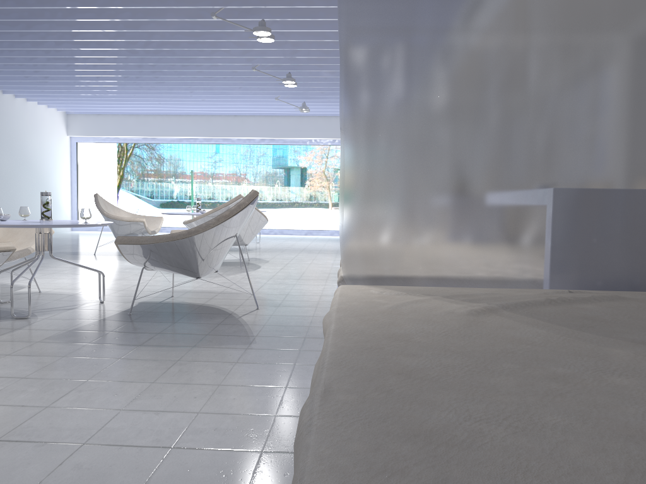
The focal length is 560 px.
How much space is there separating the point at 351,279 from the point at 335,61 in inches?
223

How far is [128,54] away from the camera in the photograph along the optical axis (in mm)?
6932

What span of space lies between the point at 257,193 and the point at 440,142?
1705 mm

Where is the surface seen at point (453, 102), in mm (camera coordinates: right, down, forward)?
(468, -502, 2009)

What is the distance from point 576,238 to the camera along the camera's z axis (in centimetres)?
201

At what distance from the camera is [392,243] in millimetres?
2056

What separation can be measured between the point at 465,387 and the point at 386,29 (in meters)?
1.51

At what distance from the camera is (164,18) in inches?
216

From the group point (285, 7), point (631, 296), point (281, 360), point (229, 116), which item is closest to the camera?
point (631, 296)

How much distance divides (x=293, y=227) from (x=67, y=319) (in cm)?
1025

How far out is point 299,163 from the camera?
521 inches

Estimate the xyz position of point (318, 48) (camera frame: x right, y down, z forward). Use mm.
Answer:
(-55, -2229, 6449)

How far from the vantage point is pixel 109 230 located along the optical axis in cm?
1193

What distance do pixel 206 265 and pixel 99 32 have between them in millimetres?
4163

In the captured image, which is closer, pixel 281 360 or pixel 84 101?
pixel 281 360

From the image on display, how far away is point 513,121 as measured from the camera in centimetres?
203

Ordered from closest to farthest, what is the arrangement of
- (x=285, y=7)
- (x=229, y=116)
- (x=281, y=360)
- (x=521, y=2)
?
(x=521, y=2), (x=281, y=360), (x=285, y=7), (x=229, y=116)

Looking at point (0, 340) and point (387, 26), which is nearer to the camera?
point (387, 26)

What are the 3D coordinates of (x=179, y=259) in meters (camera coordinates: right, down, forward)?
(-0.84, 0.10, 3.26)

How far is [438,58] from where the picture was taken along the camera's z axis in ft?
6.61

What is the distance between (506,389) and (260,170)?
41.8 ft

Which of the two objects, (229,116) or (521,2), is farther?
(229,116)

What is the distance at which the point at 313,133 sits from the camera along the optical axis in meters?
11.4
